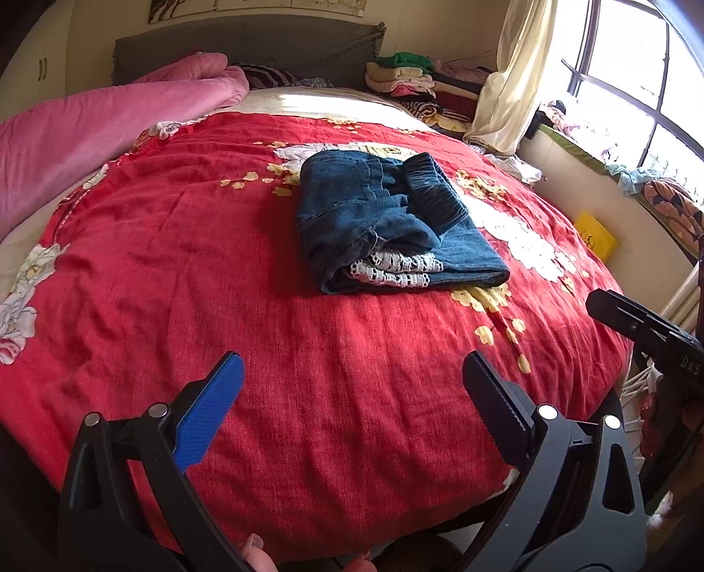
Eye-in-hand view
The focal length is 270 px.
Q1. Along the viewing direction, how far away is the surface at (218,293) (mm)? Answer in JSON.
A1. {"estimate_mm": 180}

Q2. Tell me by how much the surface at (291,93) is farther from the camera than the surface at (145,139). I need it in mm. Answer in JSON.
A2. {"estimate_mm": 734}

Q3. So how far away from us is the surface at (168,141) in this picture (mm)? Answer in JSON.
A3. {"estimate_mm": 406}

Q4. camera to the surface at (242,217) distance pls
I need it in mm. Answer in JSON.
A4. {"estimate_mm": 251}

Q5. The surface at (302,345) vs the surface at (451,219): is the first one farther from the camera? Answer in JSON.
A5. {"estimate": false}

